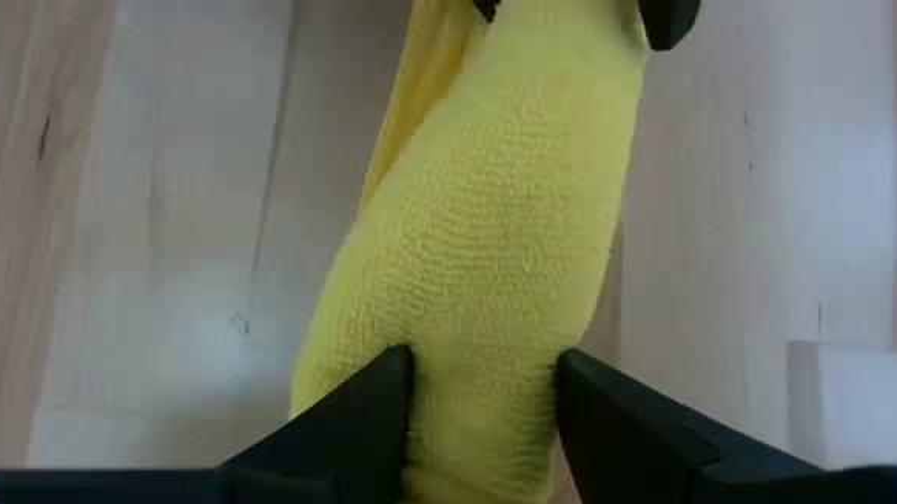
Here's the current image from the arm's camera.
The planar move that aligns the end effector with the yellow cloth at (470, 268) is 0.1 inches left and 1.0 inches up.
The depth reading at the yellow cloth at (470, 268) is 3.7 inches.
